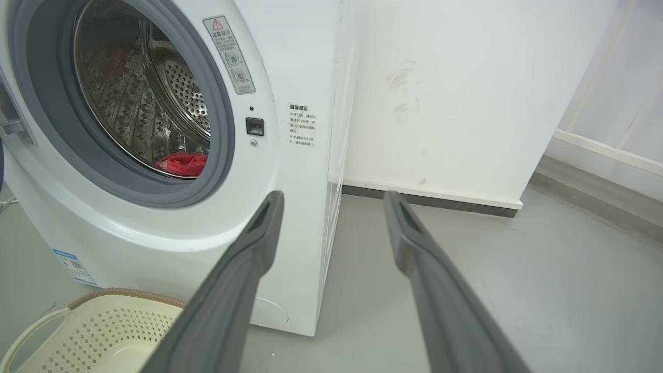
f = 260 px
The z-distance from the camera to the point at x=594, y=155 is 118.4 cm.
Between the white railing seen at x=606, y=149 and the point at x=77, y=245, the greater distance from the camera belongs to the white railing seen at x=606, y=149.
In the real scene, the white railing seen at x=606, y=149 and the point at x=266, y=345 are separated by 160.6 cm, point to point.
